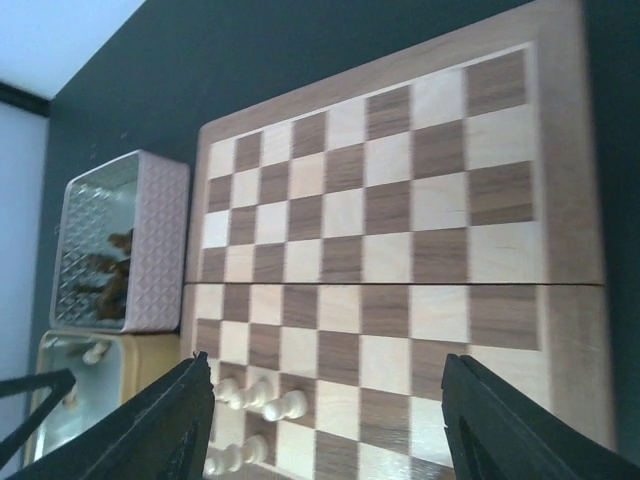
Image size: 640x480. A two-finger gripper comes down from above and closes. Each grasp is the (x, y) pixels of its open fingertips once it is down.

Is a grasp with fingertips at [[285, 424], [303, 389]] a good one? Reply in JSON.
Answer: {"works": true}

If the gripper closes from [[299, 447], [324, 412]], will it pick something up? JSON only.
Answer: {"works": false, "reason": "misses"}

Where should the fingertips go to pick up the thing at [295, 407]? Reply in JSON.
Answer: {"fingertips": [[279, 423], [305, 385]]}

